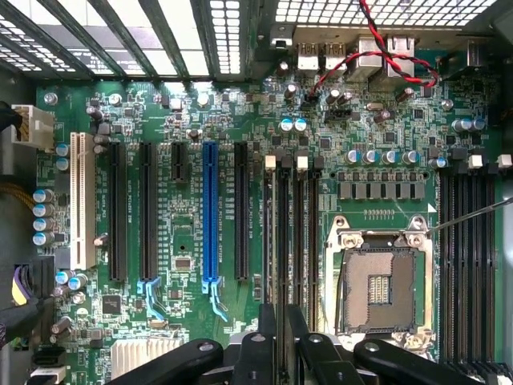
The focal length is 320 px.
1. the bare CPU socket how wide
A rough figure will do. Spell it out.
two inches
